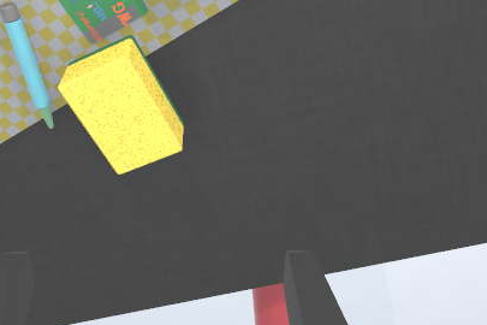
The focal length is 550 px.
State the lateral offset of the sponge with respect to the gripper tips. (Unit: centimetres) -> 4.1 cm left.
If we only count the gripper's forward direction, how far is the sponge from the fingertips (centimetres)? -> About 24.0 cm.
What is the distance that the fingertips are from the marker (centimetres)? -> About 30.6 cm.
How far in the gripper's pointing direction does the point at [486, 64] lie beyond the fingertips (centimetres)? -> About 27.7 cm.
